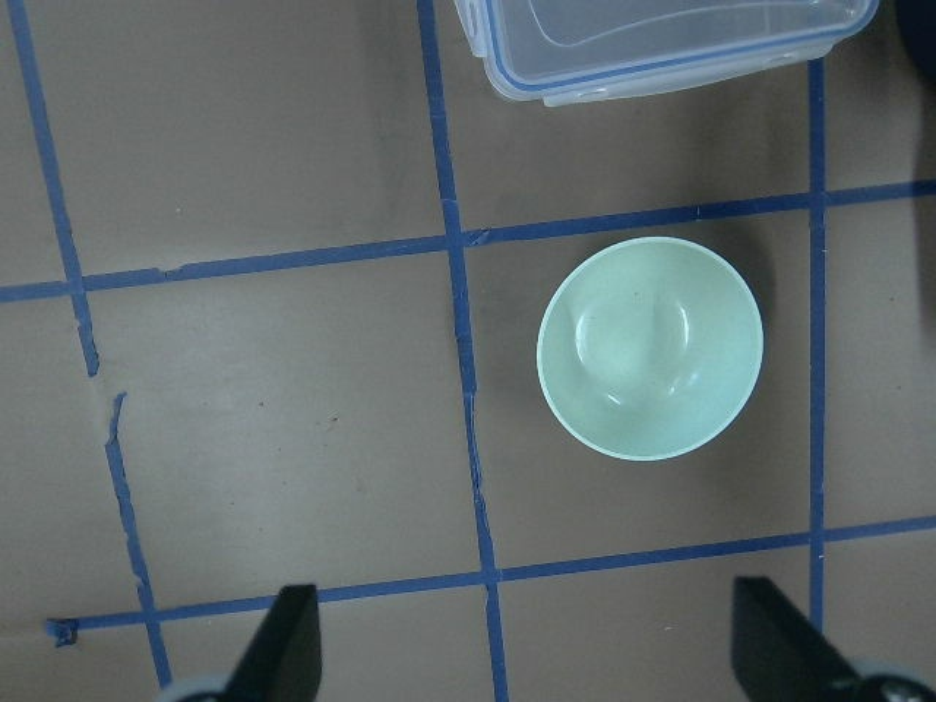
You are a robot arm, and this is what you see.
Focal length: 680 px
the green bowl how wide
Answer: About 13.4 centimeters.
